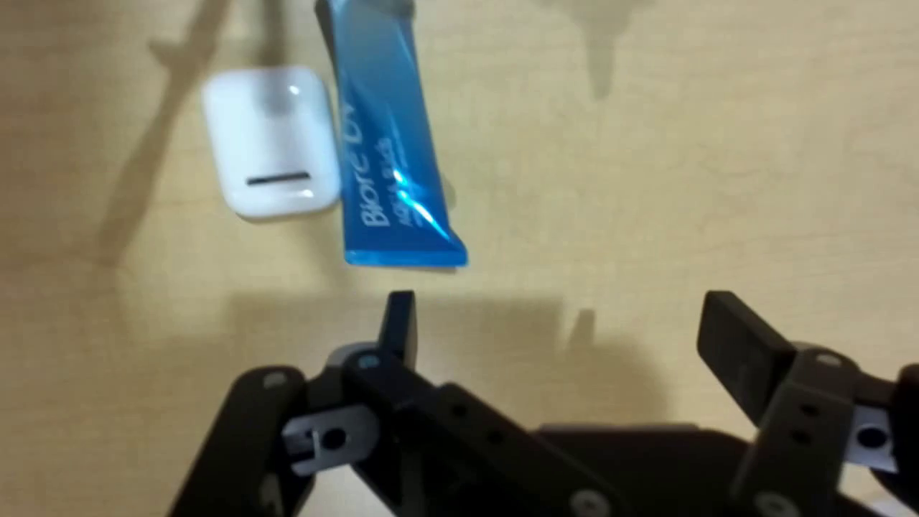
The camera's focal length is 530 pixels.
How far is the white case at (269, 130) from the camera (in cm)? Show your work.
Actual span ≈ 5.3 cm
Endpoints: (259, 68), (284, 215)
Span in pixels = √((284 - 259)² + (215 - 68)²) = 149 px
Depth = focal length × actual span / span in pixels = 530 × 5.3 / 149 = 18.9 cm
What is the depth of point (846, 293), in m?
0.289
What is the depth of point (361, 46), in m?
0.180
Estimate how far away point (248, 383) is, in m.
0.105
